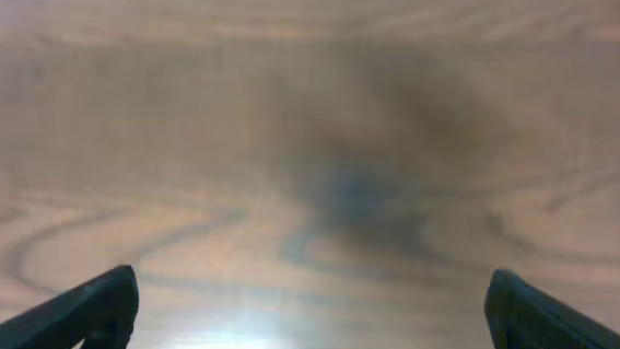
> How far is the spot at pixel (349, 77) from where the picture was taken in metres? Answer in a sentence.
Measured from the camera, the spot at pixel (349, 77) is 0.347 meters away.
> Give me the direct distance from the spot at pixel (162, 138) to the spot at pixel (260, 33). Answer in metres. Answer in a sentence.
Taking depth into account, the spot at pixel (162, 138) and the spot at pixel (260, 33) are 0.147 meters apart.
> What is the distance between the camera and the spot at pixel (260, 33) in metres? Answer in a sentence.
Looking through the camera, the spot at pixel (260, 33) is about 0.367 meters away.
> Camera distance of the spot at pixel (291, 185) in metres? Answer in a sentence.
The spot at pixel (291, 185) appears at a camera distance of 0.313 meters.
